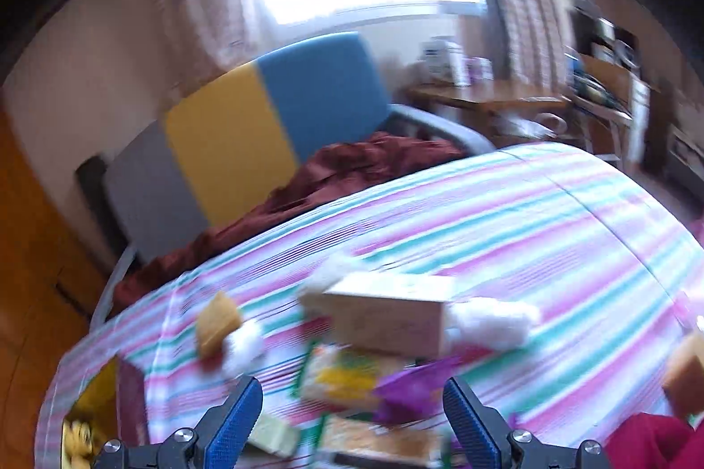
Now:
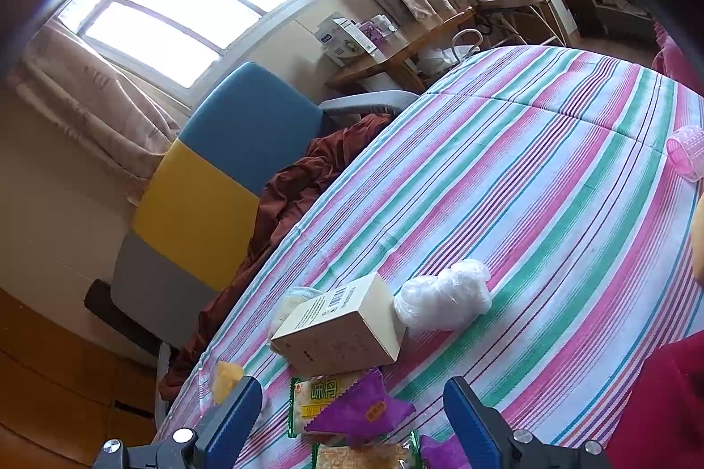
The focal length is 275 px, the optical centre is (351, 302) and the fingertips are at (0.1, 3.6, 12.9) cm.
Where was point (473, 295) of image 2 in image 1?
[524, 331]
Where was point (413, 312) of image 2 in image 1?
[470, 324]
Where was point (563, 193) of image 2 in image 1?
[593, 290]
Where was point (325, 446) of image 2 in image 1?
[339, 417]
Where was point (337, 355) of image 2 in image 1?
[393, 332]
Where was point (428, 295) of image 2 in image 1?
[492, 316]
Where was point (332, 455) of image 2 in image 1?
[350, 429]
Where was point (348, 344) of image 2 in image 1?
[413, 327]
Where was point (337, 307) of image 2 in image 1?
[416, 291]
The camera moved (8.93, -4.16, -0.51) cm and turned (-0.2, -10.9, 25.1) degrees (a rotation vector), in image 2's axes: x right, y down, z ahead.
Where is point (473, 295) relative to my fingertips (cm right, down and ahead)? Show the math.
Same point in image 1: (524, 331)
Lens distortion: too large to triangulate
Estimated depth ~ 16.4 cm
Right of the camera ~ 7.8 cm
Down from the camera ~ -0.5 cm
From the fingertips = (right, down, depth) - fingertips = (7.8, -0.5, 16.4) - (0.1, 3.6, 12.9) = (7.7, -4.1, 3.5) cm
Would the fingertips close on that exact spot? no
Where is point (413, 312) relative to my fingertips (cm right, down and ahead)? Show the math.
Same point in image 1: (470, 324)
Lens distortion: too large to triangulate
Estimated depth ~ 18.9 cm
Right of the camera = (x - centre x) * depth / focal length = (413 - 351) * 18.9 / 275 = 4.3 cm
Down from the camera = (y - centre y) * depth / focal length = (312 - 302) * 18.9 / 275 = 0.7 cm
From the fingertips = (right, down, depth) - fingertips = (4.3, 0.7, 18.9) - (0.1, 3.6, 12.9) = (4.2, -2.9, 6.0) cm
Would the fingertips close on that exact spot? no
